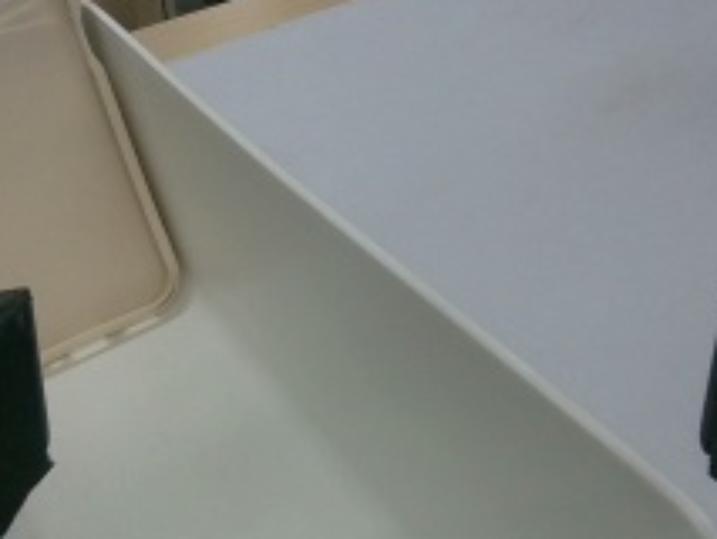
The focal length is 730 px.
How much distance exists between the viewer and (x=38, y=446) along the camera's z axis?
0.089 m

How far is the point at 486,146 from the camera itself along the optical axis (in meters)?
0.358

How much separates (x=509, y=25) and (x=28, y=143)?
0.319m

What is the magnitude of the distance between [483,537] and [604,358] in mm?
110

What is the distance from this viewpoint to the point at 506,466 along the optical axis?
15.1 centimetres

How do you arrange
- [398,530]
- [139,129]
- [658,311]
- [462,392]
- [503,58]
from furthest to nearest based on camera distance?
[503,58], [658,311], [139,129], [398,530], [462,392]

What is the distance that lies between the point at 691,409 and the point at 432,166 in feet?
0.511

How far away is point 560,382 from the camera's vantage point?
25.1 centimetres

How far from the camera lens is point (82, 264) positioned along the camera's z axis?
25.3 centimetres

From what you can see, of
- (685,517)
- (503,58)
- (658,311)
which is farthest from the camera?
(503,58)

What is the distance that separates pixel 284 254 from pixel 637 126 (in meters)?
0.248

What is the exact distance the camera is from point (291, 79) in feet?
1.331

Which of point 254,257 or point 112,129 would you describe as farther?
point 112,129

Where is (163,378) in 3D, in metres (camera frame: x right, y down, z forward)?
(-0.067, 0.037, 0.245)

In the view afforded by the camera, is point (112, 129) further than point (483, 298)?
No

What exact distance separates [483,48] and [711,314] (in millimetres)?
224

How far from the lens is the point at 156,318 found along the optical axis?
0.264 m

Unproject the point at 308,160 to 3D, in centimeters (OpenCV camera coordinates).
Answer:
(-2.4, -5.2, 34.6)

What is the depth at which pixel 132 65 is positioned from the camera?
0.767 ft

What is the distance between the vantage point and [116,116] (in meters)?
0.250

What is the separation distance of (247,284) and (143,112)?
0.071 m

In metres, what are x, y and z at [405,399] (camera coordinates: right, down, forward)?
(0.011, 0.031, 0.174)

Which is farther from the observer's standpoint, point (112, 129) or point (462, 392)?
point (112, 129)
